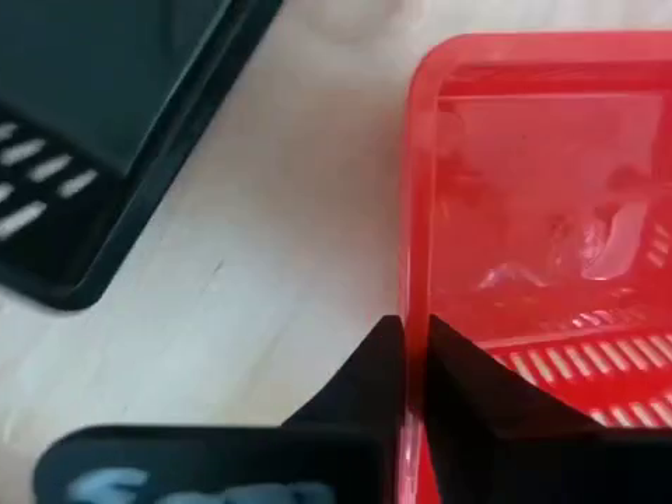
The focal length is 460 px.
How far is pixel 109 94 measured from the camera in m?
0.125

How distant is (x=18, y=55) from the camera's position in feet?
0.395

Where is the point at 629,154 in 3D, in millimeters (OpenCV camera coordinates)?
(96, -32, 143)

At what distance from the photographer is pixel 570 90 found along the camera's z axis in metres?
0.133

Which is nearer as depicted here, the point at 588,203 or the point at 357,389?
the point at 357,389

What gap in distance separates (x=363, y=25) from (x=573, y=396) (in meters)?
0.134

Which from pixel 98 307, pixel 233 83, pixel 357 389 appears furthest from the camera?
pixel 98 307

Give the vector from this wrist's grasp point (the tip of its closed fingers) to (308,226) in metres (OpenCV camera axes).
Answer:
(-0.025, -0.027, 0.033)

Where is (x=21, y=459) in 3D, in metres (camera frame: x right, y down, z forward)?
(-0.106, 0.070, 0.157)

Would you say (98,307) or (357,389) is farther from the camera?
(98,307)

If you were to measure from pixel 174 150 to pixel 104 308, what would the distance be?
61 millimetres

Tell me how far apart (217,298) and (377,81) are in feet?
0.269

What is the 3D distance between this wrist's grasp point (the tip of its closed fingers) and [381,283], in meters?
0.041

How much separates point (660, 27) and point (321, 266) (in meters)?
0.126

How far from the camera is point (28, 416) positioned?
0.499 feet

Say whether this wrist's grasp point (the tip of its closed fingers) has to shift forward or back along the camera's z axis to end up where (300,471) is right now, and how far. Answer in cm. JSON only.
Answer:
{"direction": "back", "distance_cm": 7.3}

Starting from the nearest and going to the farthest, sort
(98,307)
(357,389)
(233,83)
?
(357,389) → (233,83) → (98,307)

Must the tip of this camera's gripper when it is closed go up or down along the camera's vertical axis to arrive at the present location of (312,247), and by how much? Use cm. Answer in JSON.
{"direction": "up", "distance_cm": 2.1}

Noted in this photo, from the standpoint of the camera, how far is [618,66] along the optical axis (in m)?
0.130

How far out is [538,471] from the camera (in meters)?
0.045

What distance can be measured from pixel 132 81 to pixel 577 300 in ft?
0.524

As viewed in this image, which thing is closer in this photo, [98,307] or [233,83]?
[233,83]

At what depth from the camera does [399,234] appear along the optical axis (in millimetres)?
144

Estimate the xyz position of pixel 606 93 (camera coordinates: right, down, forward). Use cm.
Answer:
(8.4, -4.9, 13.5)

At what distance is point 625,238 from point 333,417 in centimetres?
14.1

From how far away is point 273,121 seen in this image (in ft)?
0.428

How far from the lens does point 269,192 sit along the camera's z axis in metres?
0.137
